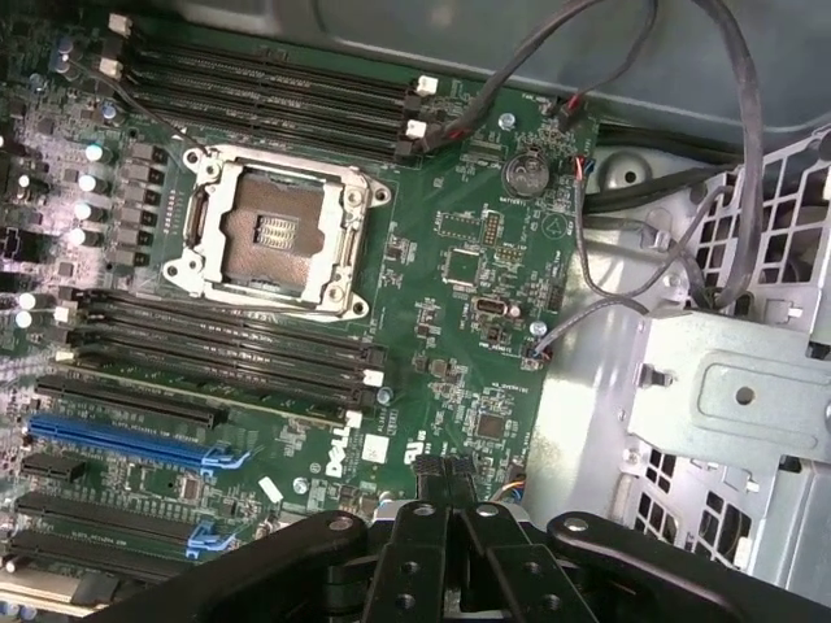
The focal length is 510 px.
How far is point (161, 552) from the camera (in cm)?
25.8
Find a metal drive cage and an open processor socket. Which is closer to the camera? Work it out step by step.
Metal drive cage: at (727, 391), depth: about 17.1 cm
Open processor socket: at (275, 227), depth: about 24.9 cm
Depths: 17.1 < 24.9
Closer to the camera: metal drive cage
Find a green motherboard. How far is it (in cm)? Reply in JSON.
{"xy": [455, 260], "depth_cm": 25.1}
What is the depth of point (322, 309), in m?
0.250
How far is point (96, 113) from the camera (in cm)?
25.0
